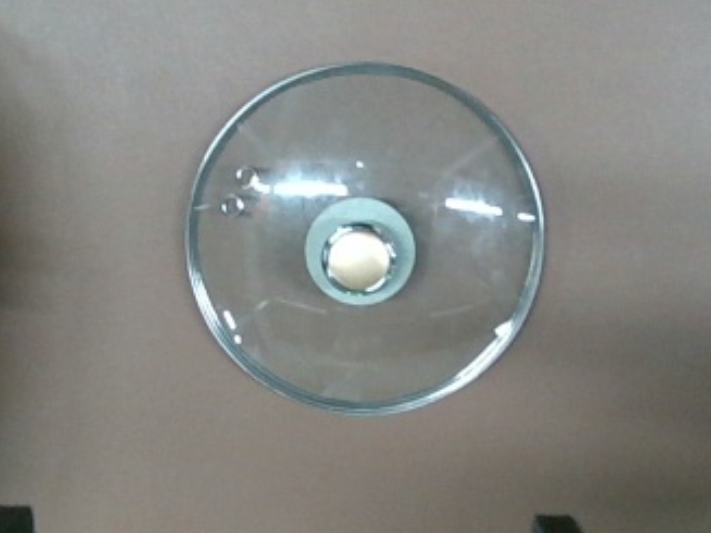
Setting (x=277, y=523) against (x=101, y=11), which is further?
(x=277, y=523)

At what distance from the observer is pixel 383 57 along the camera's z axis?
0.551 meters

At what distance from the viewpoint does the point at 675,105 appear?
55.4 centimetres

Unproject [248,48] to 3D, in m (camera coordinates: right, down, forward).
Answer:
(-0.071, -0.144, 0.551)

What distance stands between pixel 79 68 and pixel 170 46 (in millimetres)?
64

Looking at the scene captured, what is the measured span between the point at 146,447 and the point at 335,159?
247mm

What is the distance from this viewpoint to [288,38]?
549 mm

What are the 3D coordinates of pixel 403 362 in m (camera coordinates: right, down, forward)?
(0.033, 0.066, 0.590)

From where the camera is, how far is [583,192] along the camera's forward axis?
566mm

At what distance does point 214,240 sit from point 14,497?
0.808 ft

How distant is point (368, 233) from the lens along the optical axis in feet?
1.724

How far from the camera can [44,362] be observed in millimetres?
596

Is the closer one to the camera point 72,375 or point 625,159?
point 625,159

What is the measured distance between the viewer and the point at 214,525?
617 millimetres

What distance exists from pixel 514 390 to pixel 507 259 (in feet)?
0.305

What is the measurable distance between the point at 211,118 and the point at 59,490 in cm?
29.4

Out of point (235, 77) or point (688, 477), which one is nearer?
point (235, 77)

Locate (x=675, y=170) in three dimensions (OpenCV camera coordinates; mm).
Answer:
(212, -64, 562)

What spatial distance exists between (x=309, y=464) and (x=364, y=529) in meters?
0.063

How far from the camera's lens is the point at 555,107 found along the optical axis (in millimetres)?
555

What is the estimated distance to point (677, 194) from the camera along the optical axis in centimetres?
56.5
